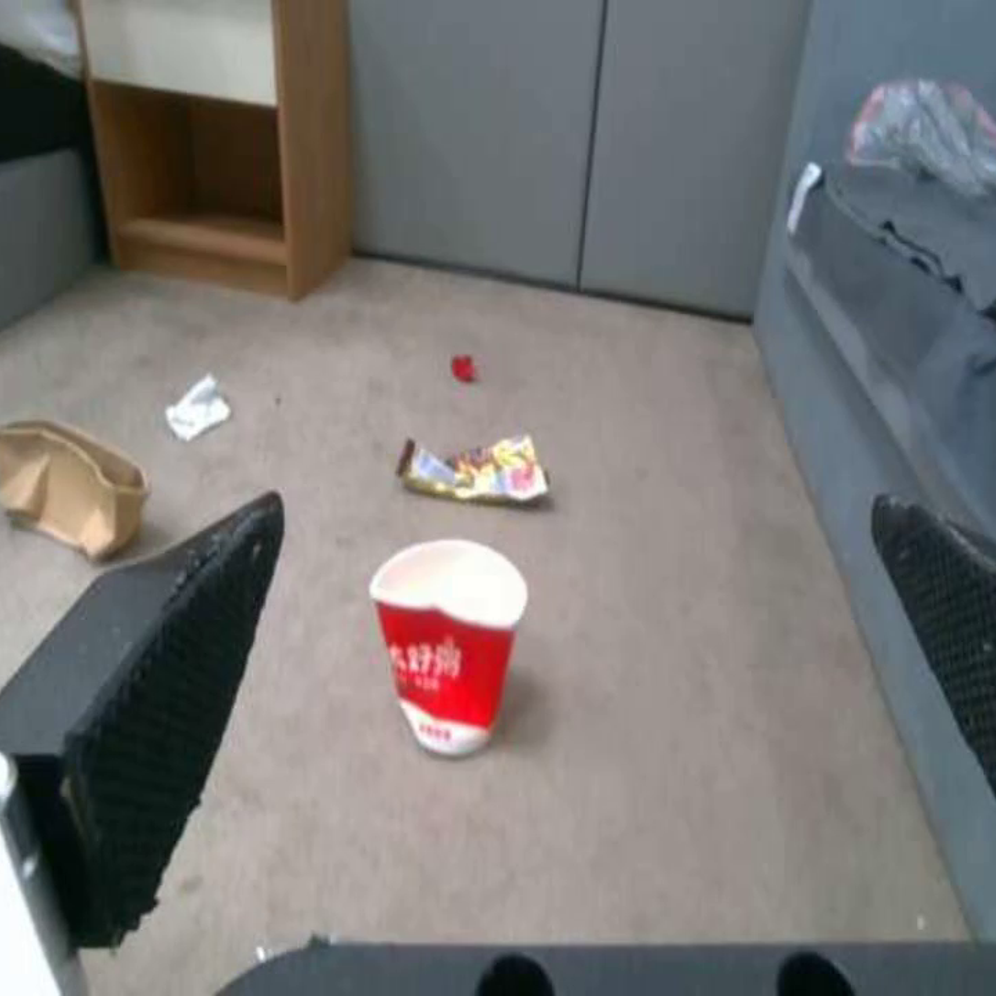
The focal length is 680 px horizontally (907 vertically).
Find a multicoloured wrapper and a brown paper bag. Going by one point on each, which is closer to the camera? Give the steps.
Multicoloured wrapper: pixel (476, 472), depth ≈ 89.7 cm
Brown paper bag: pixel (67, 486), depth ≈ 73.9 cm
Comparison: 73.9 < 89.7
Closer: brown paper bag
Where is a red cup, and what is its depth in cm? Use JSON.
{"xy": [450, 643], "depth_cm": 50.4}
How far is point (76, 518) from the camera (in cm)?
72.4
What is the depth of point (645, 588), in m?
0.74
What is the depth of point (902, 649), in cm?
65.3
